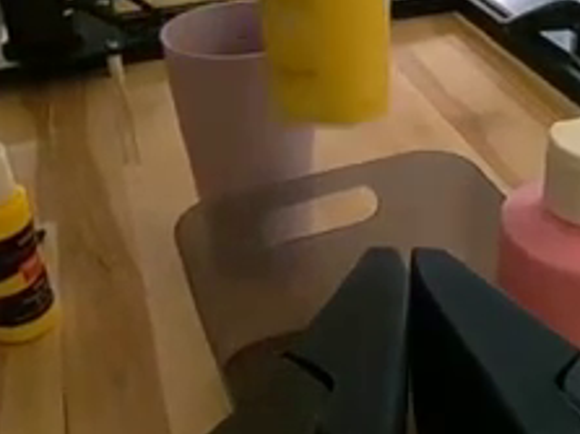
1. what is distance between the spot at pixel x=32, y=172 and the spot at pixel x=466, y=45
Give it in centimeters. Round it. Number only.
36
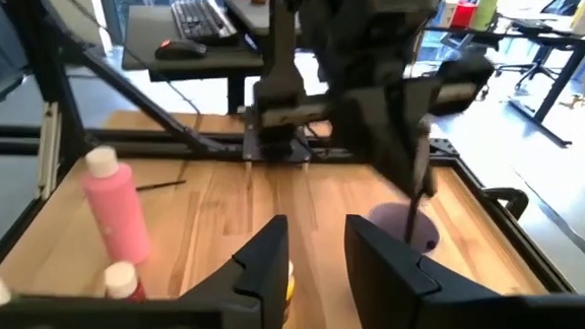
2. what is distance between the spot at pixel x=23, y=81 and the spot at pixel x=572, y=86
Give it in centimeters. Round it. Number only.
493
